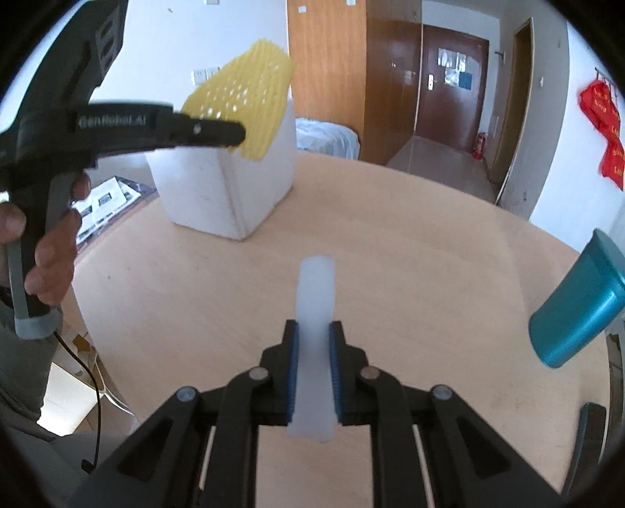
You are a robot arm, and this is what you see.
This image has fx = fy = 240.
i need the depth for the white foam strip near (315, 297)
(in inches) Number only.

4.8

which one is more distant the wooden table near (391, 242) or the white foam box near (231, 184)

wooden table

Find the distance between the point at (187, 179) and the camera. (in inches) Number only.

9.9

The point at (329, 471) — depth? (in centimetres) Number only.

12.6

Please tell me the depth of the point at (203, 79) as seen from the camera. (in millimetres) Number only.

848

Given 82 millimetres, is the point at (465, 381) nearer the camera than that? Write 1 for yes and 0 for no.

0

